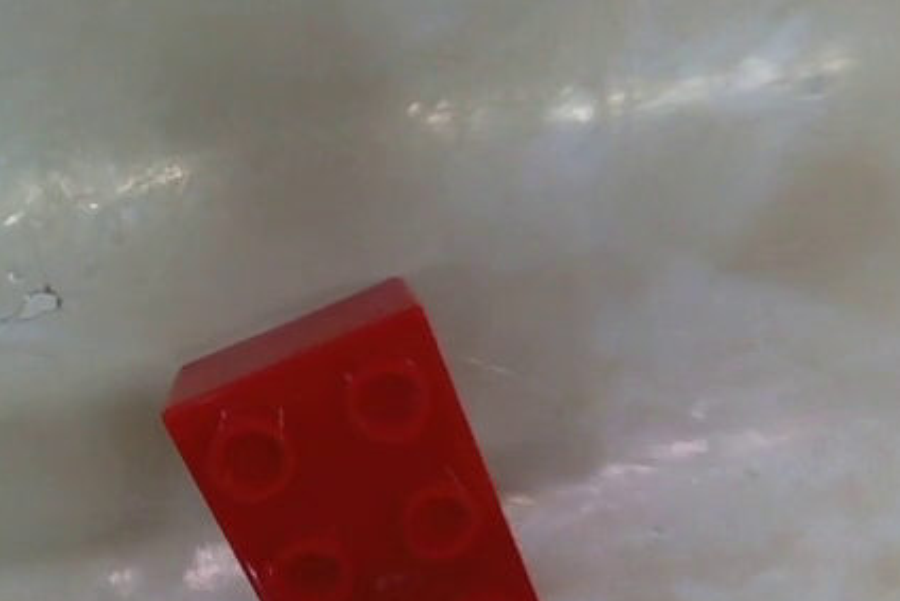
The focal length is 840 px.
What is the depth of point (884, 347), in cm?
12.6
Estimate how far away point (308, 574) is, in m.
0.098
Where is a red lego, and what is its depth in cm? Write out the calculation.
Position in the image: (323, 440)
Edges: (262, 599), (497, 501)
Apparent span = sqrt((497 - 262)**2 + (599 - 501)**2) = 255 px
True span ~ 3.0 cm
Distance from the camera = focal length * true span / apparent span = 840 * 3.0 / 255 = 9.9 cm
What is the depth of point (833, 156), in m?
0.115
